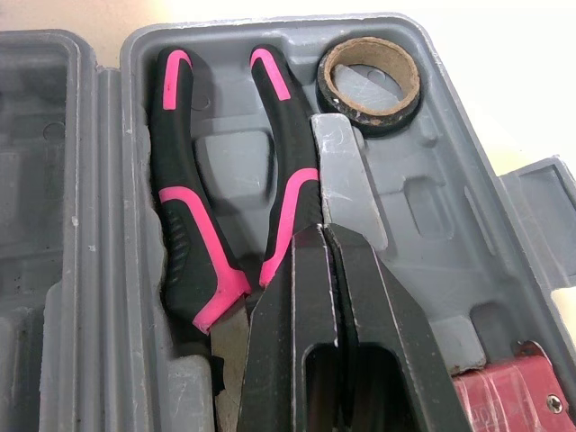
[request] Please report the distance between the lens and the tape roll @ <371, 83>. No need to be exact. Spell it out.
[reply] Thirteen centimetres.
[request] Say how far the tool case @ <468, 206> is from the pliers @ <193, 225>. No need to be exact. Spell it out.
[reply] Nine centimetres.
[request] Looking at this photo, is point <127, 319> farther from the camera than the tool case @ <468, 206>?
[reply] No.
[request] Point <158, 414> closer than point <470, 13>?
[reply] Yes.
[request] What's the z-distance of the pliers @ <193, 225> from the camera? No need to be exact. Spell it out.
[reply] Ten centimetres.
